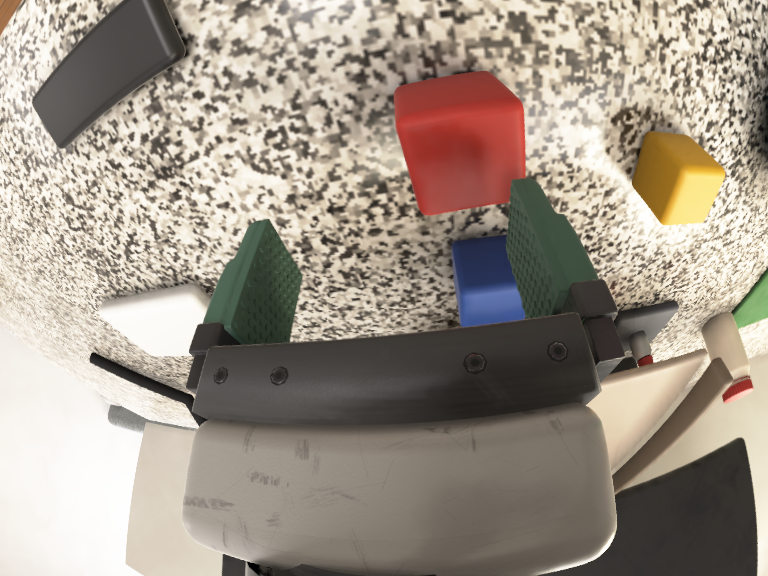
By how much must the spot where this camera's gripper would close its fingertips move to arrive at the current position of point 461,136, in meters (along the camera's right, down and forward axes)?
(0.025, -0.033, -0.022)

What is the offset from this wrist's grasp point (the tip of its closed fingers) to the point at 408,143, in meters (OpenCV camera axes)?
(0.005, -0.031, -0.018)

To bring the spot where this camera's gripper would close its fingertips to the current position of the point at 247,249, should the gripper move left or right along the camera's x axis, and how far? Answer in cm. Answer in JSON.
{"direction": "left", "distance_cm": 5.5}

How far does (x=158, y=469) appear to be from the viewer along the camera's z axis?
737 millimetres

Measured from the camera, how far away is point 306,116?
0.147 meters

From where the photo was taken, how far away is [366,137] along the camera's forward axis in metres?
0.158

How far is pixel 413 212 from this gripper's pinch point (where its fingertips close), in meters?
0.076

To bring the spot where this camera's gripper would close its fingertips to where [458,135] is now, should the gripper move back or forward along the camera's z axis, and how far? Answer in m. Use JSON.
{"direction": "back", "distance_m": 0.022}

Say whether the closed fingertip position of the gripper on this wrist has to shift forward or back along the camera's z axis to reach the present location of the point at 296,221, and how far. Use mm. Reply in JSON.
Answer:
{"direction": "forward", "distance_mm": 76}

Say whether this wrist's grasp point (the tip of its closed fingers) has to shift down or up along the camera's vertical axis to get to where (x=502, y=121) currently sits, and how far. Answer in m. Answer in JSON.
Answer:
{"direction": "up", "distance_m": 0.038}

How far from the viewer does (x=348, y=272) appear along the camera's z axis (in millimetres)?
246

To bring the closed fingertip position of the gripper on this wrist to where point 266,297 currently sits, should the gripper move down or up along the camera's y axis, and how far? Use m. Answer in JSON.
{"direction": "down", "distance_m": 0.027}

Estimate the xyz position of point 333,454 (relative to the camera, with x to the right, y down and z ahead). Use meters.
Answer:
(-0.010, 0.032, 0.055)

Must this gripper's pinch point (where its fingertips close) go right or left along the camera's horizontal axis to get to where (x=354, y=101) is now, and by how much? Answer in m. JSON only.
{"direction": "left", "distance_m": 0.018}

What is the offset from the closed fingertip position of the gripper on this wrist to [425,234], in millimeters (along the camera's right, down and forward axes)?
(24, -13, 85)

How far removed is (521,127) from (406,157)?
0.153 feet

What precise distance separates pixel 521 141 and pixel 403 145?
0.046 m

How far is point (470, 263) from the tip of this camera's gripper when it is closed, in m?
0.087

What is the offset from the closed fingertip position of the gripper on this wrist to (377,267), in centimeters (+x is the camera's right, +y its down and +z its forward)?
(-0.9, 0.8, 11.2)

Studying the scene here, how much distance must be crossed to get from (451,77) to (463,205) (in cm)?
6.2
